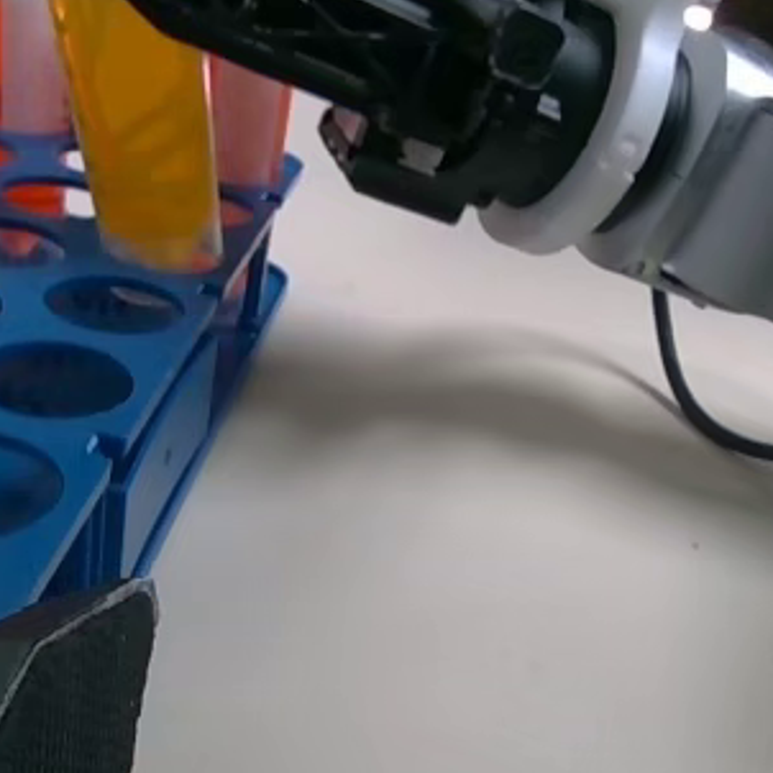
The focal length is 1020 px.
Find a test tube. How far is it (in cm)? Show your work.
Position in the image: (136, 85)
Opposite edges: (73, 104), (206, 76)
Apparent size = √((206 - 73)² + (104 - 76)²) = 136 px
Physical size ≈ 2.9 cm
Depth = focal length · physical size / apparent size = 1020 · 2.9 / 136 = 21.8 cm
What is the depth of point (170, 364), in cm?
19.4
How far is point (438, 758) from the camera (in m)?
0.189
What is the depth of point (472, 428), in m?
0.297
